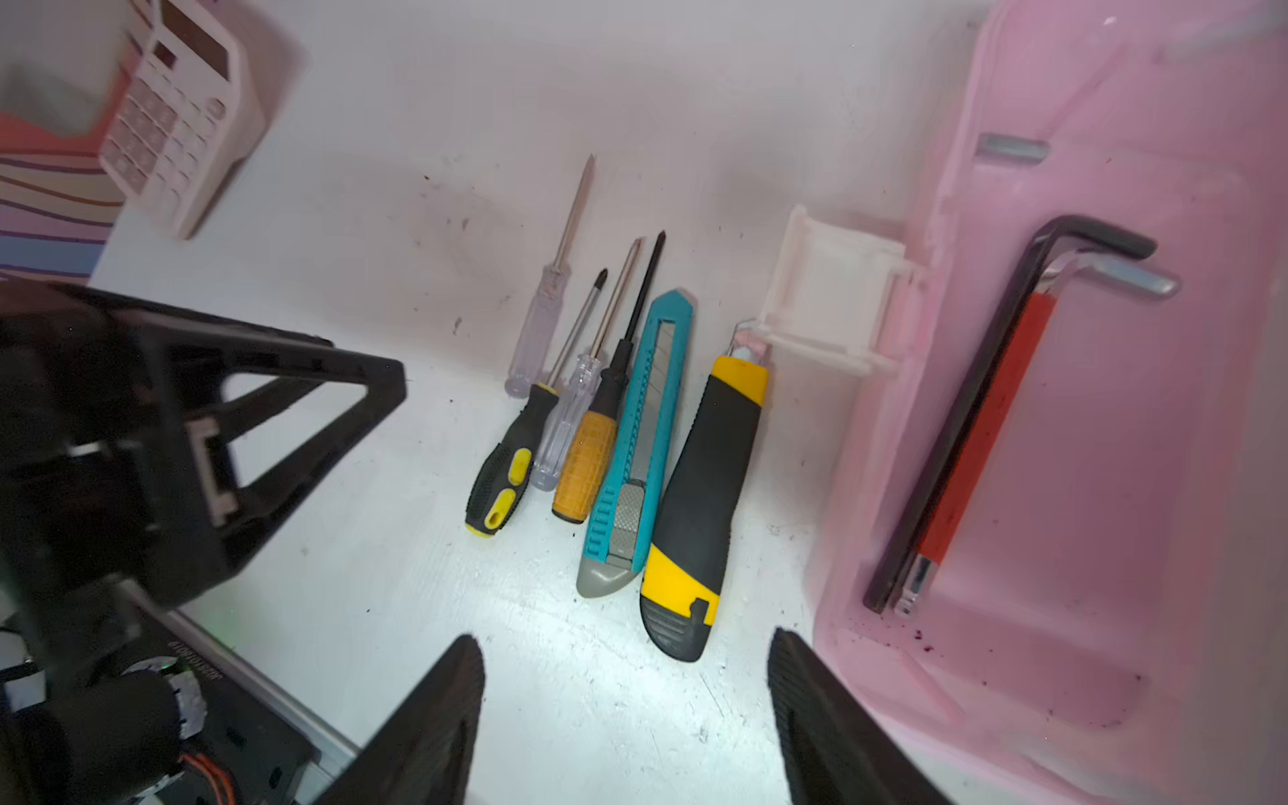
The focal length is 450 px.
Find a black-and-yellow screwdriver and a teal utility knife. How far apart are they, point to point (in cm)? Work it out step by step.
Black-and-yellow screwdriver: pixel (498, 490), depth ≈ 24.1 cm
Teal utility knife: pixel (619, 532), depth ≈ 23.4 cm
Offset in the image plane ≈ 6.7 cm
Depth offset = 24.1 - 23.4 = 0.7 cm
Straight-line distance = sqrt(offset in the image plane^2 + depth offset^2) = sqrt(6.7^2 + 0.7^2) = 6.7 cm
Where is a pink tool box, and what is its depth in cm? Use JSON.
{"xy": [1084, 663], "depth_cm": 19.6}
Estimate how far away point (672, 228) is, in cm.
26.6
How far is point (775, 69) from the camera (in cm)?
26.6
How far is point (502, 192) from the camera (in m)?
0.293
